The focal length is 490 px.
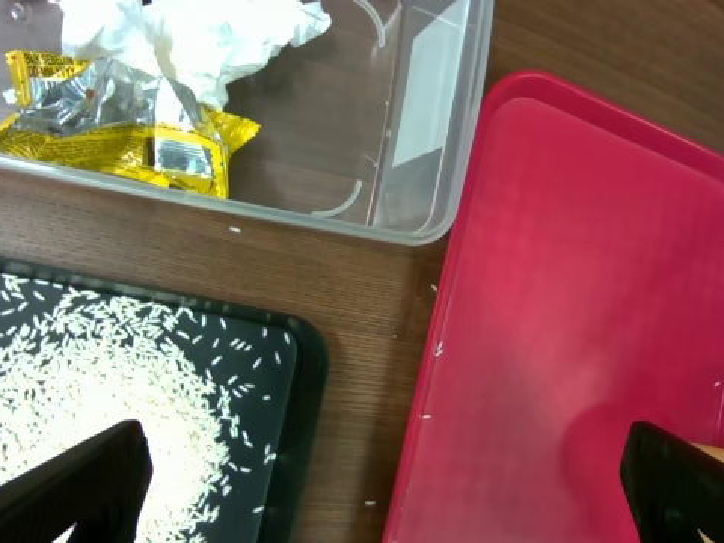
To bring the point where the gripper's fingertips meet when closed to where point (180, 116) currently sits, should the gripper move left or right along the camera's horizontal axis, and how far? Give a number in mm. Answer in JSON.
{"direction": "left", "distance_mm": 92}

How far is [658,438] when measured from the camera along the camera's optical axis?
8.1 cm

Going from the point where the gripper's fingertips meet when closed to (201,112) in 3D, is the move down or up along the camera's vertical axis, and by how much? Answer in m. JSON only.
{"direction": "up", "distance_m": 0.113}

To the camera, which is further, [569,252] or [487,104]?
[569,252]

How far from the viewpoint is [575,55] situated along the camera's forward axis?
35.7 centimetres

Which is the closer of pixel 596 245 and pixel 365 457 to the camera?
pixel 365 457

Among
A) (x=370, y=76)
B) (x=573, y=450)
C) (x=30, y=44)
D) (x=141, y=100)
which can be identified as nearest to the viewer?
(x=141, y=100)

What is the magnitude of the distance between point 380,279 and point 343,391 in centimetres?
7.3

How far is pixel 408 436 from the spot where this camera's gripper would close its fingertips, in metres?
0.231

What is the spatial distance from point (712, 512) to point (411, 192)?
0.697 ft

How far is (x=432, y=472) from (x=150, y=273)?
0.213m

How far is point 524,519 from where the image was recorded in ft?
1.103

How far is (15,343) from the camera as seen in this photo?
0.255 m

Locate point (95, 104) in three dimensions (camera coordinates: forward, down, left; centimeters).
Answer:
(22.3, -7.4, 11.8)

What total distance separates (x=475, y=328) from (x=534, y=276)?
2.31 inches

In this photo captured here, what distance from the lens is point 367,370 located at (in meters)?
0.309

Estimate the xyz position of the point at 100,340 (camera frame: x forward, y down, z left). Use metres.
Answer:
(0.265, 0.036, 0.138)

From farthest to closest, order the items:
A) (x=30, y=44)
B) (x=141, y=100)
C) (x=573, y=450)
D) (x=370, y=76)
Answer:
(x=573, y=450) → (x=370, y=76) → (x=30, y=44) → (x=141, y=100)

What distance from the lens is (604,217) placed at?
1.177 ft

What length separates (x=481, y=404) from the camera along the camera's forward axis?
0.328 m

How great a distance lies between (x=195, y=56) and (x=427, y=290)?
18.8 cm

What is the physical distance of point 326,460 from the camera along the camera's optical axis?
0.301 m

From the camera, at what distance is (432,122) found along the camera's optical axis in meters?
0.251

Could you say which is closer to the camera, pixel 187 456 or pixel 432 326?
pixel 187 456

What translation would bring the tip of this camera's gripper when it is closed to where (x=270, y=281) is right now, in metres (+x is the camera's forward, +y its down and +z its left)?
(0.198, -0.028, 0.058)

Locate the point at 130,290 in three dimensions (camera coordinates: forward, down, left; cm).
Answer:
(27.0, 1.0, 12.4)

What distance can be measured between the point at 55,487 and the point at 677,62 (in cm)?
48.2
